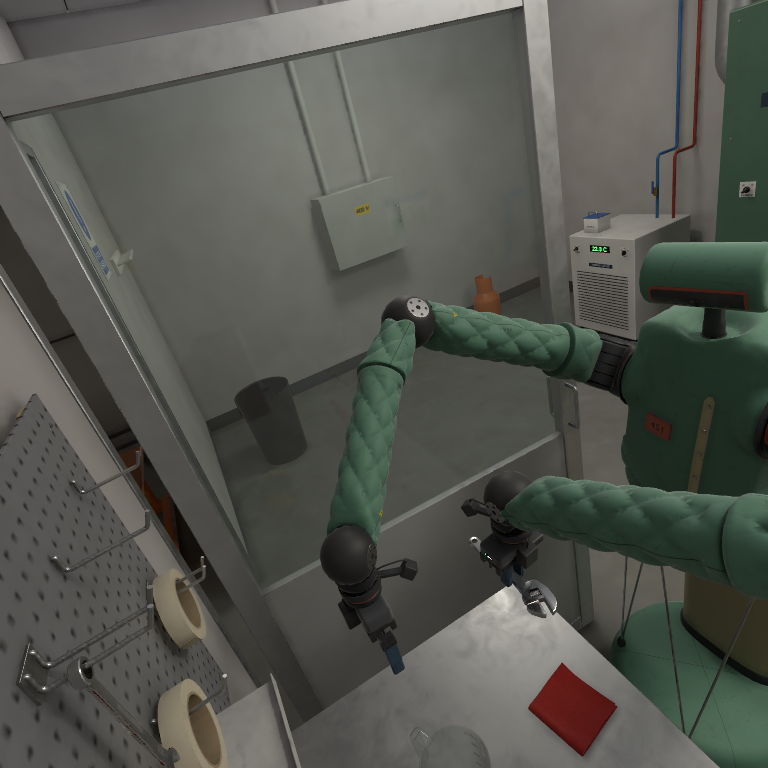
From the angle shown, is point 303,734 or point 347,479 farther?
point 303,734

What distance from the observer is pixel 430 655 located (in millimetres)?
1110

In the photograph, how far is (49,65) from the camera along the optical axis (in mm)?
713

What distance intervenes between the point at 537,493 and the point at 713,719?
127.2cm

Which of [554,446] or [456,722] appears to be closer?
[456,722]

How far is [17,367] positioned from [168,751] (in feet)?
1.709

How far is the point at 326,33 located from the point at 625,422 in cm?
276.4

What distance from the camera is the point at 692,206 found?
3581 millimetres

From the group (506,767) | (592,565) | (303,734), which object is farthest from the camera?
(592,565)

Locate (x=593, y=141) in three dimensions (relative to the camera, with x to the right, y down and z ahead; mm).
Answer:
(1813, -2099, 4085)

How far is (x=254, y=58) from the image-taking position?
0.816 m

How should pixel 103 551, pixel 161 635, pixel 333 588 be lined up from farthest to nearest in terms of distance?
pixel 333 588 → pixel 161 635 → pixel 103 551

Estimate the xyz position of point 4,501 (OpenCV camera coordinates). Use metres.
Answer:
(-0.339, 0.105, 0.422)

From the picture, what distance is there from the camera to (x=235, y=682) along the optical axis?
3.383ft

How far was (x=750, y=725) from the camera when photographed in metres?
1.313

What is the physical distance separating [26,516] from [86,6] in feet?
12.754

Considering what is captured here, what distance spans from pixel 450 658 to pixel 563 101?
4.633 meters

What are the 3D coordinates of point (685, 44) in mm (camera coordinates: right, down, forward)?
(2037, -2294, 3190)

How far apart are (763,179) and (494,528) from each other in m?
2.626

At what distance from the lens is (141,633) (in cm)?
36.6

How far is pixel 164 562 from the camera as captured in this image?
91.7 cm

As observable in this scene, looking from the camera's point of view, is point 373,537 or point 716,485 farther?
point 716,485

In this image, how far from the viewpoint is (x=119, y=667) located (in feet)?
1.610
